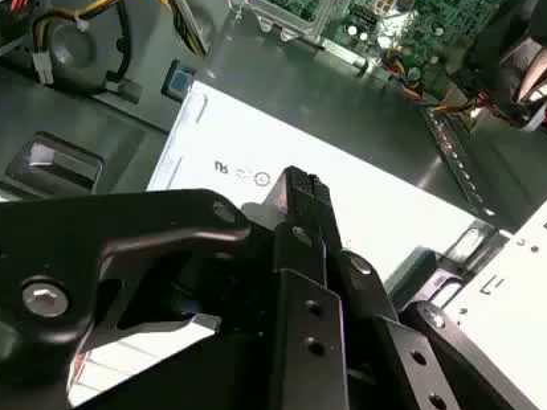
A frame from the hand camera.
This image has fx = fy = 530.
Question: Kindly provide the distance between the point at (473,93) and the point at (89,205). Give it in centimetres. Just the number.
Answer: 19.9

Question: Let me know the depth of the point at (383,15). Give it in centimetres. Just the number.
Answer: 31.4

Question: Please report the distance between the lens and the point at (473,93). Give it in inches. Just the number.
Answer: 9.5

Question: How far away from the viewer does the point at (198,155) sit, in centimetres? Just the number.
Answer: 21.1

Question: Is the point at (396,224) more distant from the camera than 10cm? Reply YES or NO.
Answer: YES

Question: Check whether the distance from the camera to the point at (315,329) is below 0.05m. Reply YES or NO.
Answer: NO

